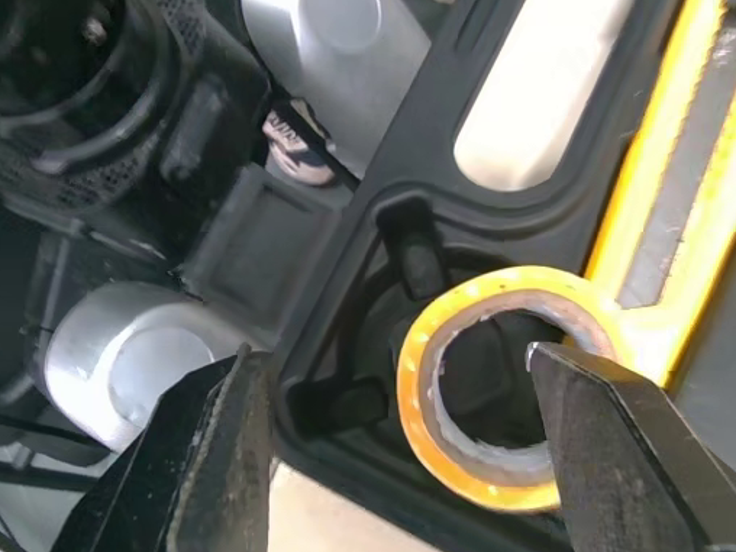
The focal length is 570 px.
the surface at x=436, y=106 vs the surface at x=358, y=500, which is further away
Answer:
The surface at x=436, y=106
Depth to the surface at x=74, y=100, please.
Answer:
~20.8 centimetres
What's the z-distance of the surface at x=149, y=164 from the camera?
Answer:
~24.2 centimetres
